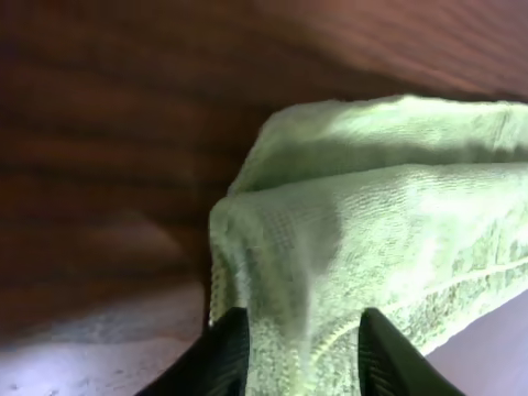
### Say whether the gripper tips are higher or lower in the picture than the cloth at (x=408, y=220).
lower

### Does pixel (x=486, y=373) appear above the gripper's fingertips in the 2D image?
no

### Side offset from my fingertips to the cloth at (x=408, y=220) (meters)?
0.041 meters to the right

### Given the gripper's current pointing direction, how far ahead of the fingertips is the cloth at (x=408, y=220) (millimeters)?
around 45 millimeters

